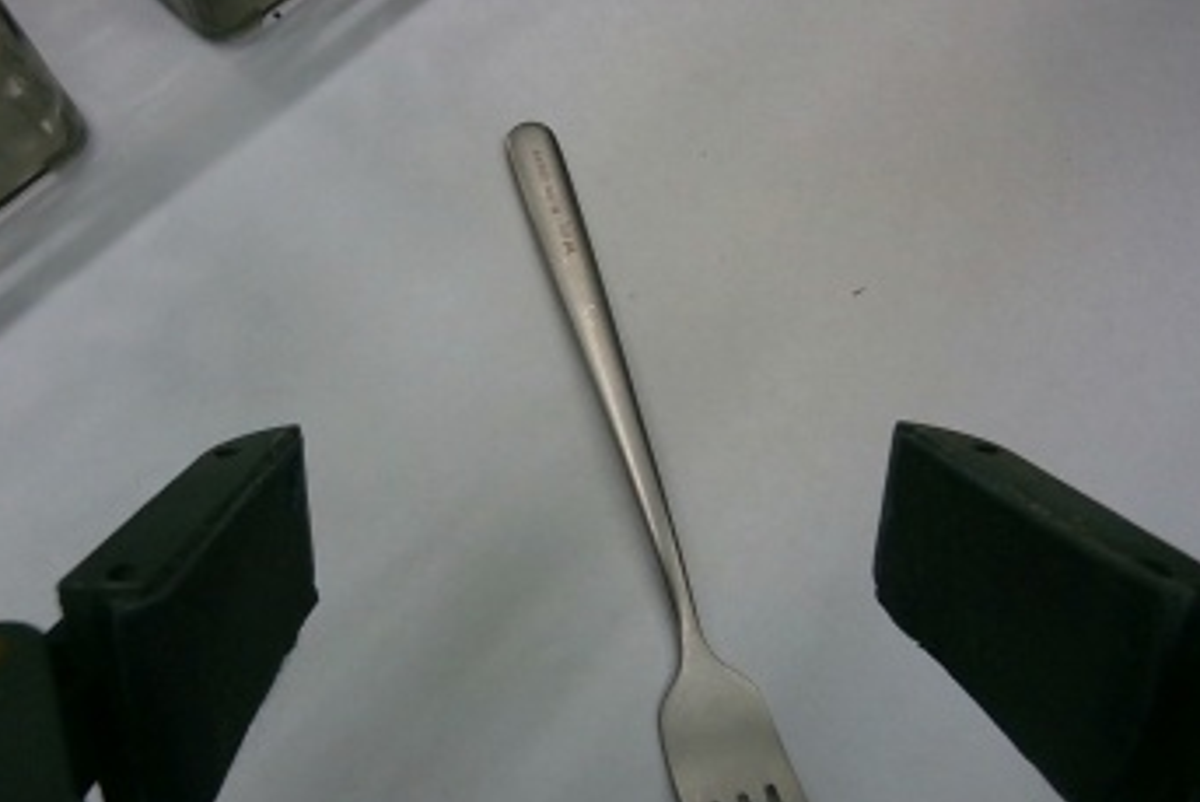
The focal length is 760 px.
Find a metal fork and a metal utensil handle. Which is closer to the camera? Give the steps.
Metal fork: pixel (739, 789), depth ≈ 14.9 cm
Metal utensil handle: pixel (544, 176), depth ≈ 18.7 cm
Comparison: 14.9 < 18.7
Closer to the camera: metal fork
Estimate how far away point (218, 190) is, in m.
0.18
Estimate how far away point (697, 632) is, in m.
0.16
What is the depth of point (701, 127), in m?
0.20
